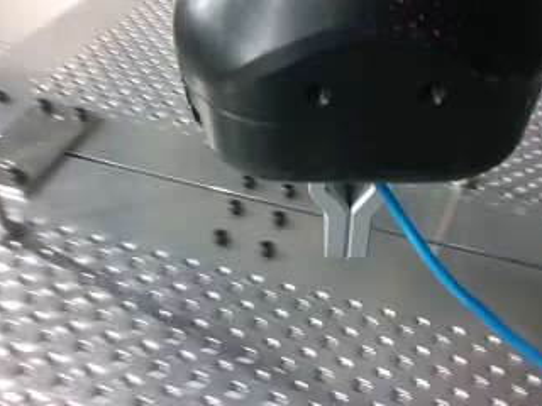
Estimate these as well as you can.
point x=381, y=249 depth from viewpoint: 33 centimetres
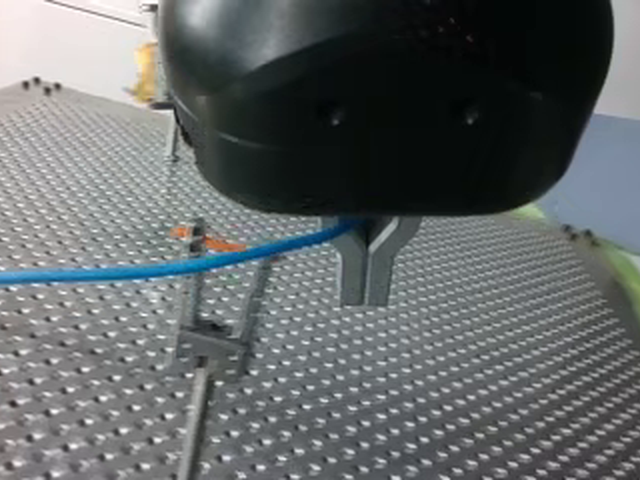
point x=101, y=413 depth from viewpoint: 35 centimetres
